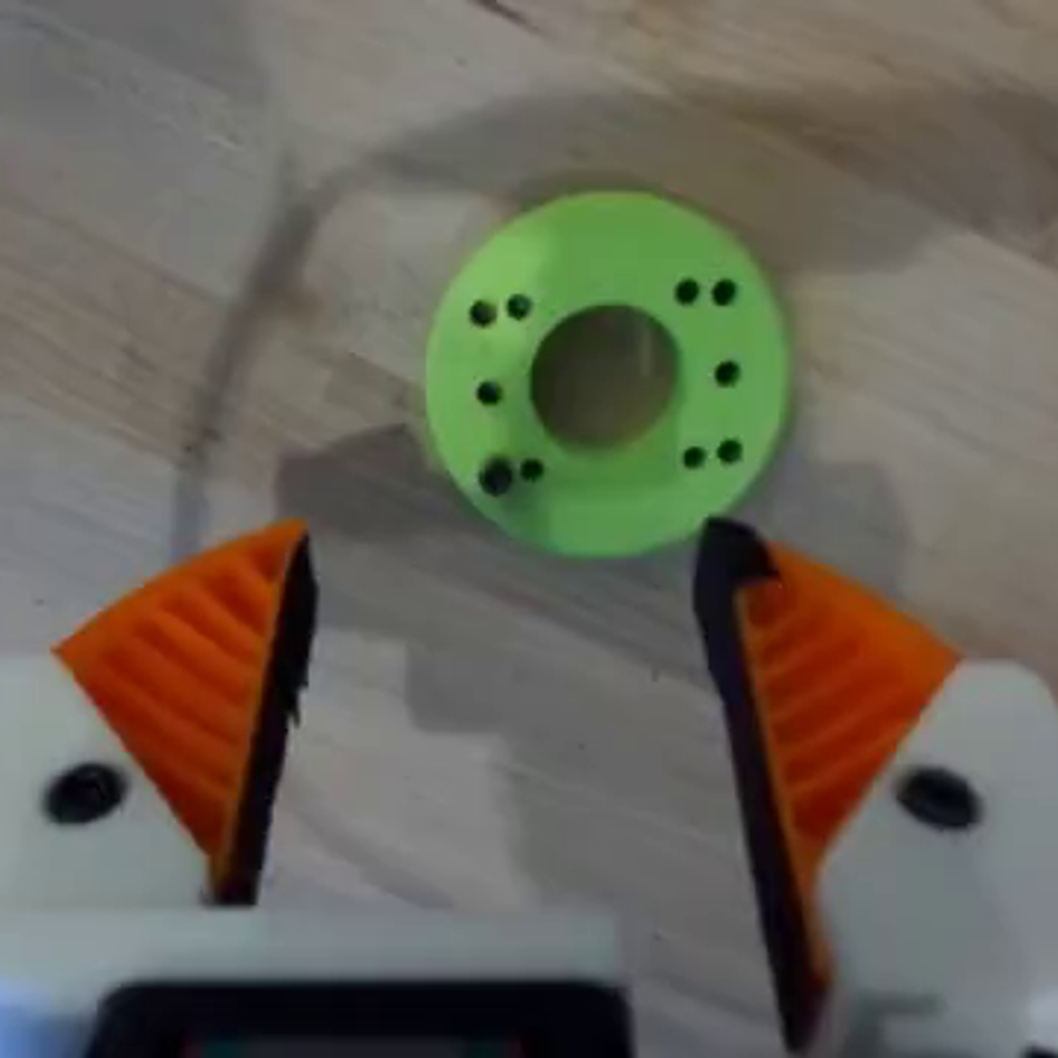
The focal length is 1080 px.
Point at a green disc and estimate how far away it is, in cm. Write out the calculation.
Pixel: (601, 251)
Endpoints: (427, 373), (789, 373)
Size in pixels = 789 - 427 = 362 px
Physical size ≈ 8.6 cm
Depth = focal length * physical size / size in pixels = 1080 * 8.6 / 362 = 25.7 cm
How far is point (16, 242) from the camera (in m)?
0.269
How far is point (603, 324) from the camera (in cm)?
27.0
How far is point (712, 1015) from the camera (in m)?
0.324
